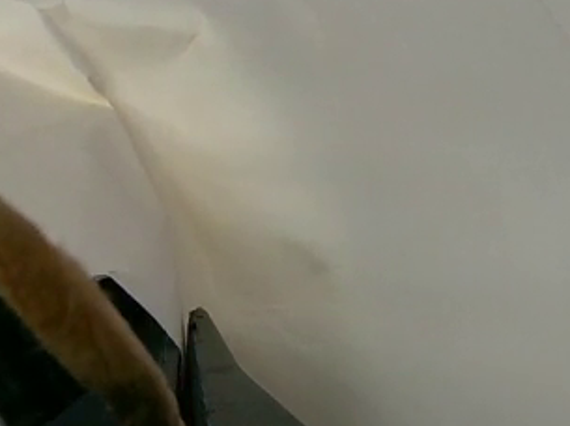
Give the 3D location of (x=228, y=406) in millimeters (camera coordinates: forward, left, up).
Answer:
(96, 7, -25)

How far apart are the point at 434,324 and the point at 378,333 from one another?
0.023 metres

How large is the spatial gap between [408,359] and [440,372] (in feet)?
0.047

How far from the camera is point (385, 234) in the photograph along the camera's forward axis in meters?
0.299

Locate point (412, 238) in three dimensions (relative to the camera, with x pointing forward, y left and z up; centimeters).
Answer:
(30.2, -5.0, -1.0)

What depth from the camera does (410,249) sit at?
30.1cm

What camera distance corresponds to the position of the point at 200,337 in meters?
0.130

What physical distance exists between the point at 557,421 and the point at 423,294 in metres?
0.076

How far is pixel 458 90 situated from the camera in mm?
313

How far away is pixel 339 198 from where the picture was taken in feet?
0.967

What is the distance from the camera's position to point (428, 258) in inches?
11.91

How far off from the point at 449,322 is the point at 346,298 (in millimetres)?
43

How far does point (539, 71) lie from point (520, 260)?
0.262ft

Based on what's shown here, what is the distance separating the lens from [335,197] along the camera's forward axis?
0.294 metres

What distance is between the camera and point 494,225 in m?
0.309

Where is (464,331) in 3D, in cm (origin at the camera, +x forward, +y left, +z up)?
(30.3, -7.0, -4.7)

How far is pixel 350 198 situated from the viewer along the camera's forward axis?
0.296m
